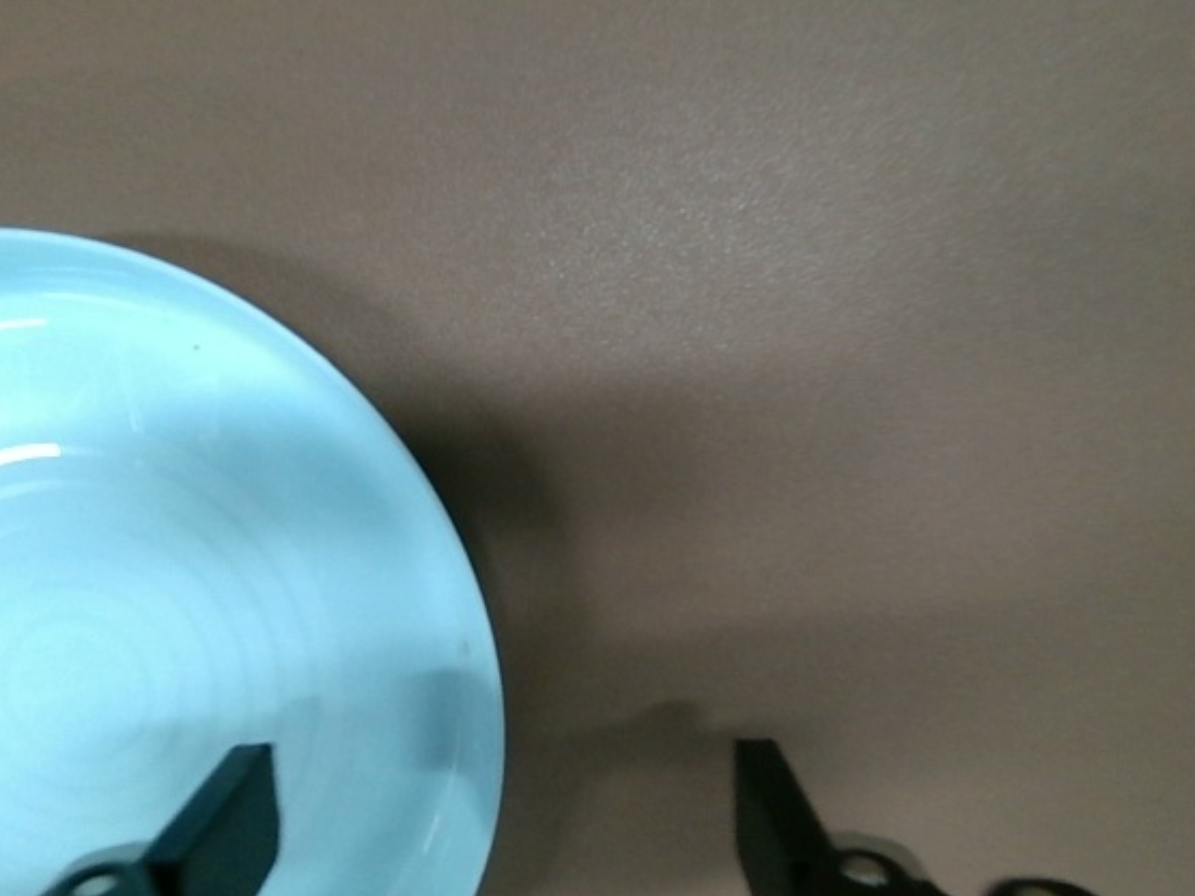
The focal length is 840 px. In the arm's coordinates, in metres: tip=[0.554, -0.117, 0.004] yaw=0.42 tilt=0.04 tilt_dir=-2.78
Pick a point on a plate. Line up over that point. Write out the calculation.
Plate: at (156, 543)
Where the gripper would land: (507, 758)
Error right in the image ≈ -0.073 m
Error up in the image ≈ 0.042 m
Image right, in the arm's axes = (cos(yaw), sin(yaw)) = (cos(0.42), sin(0.42)) = (0.913, 0.408)
Image up, in the arm's axes = (-sin(yaw), cos(yaw)) = (-0.408, 0.913)
Move = error right × image right + error up × image up = -0.073 × (0.913, 0.408) + 0.042 × (-0.408, 0.913) = (-0.084, 0.009) m
New position = tip + move = (0.554, -0.117) + (-0.084, 0.009) = (0.470, -0.108) m
Distance to move = √((-0.084)² + 0.009²) = 0.084 m
Lined up already (within 0.02 m)? 0.084 ≥ 0.02, so no
